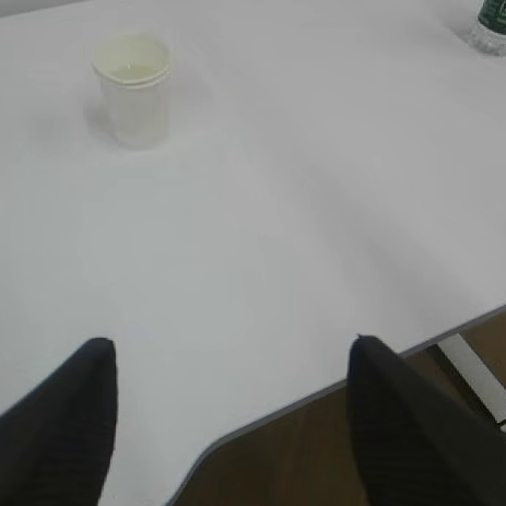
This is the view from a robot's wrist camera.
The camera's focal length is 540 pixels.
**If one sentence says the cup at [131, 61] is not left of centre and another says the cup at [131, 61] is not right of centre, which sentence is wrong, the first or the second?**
The first.

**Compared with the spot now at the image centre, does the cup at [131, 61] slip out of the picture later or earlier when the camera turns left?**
Later.

